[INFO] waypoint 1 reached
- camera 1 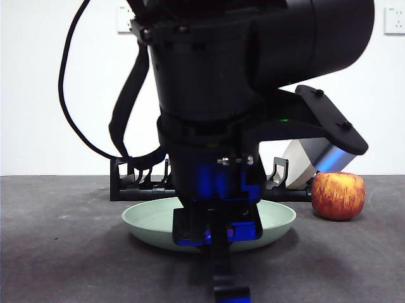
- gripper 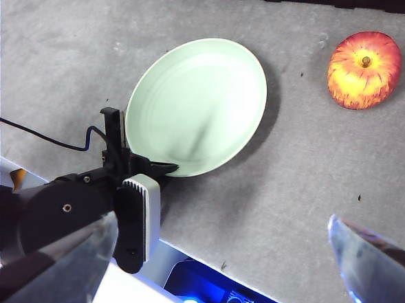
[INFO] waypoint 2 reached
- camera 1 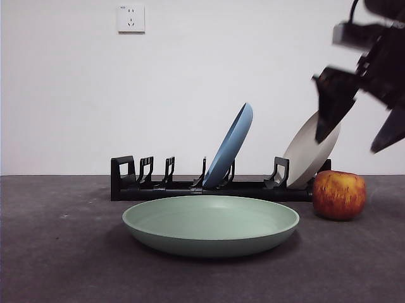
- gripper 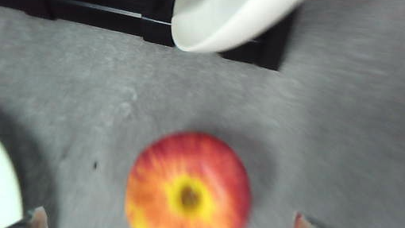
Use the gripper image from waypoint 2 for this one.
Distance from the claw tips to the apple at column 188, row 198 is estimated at 4.8 centimetres.
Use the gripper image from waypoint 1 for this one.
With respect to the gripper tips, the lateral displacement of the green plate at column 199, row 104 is 3.5 centimetres left.
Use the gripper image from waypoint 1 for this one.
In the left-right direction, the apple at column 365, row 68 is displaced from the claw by 13.3 centimetres right.
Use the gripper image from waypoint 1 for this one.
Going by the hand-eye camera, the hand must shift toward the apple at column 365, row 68 up.
